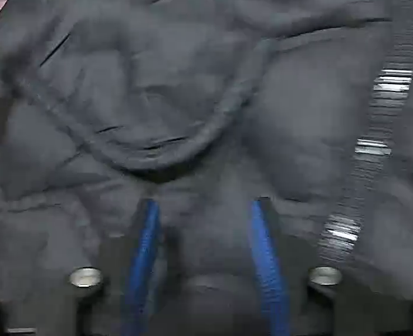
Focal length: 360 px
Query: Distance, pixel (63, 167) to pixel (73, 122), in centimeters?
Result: approx 2.5 centimeters
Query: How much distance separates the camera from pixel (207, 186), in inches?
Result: Approximately 6.0 inches.
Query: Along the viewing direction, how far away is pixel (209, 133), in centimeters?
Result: 15.4 centimeters from the camera.
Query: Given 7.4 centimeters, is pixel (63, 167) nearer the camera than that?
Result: No.
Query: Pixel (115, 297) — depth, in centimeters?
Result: 7.9 centimeters or so.
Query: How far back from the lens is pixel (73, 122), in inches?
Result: Roughly 7.2 inches.
